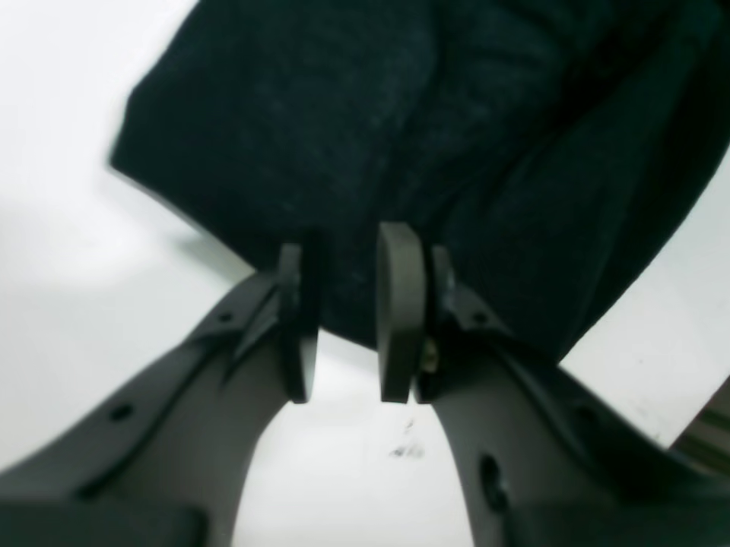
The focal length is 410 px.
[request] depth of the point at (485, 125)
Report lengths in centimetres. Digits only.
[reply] 15.3
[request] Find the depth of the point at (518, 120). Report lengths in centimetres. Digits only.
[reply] 15.6
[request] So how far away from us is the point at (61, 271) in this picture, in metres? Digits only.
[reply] 0.152
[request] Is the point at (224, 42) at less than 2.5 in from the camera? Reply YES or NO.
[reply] NO
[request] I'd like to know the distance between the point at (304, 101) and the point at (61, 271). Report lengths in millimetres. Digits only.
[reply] 110
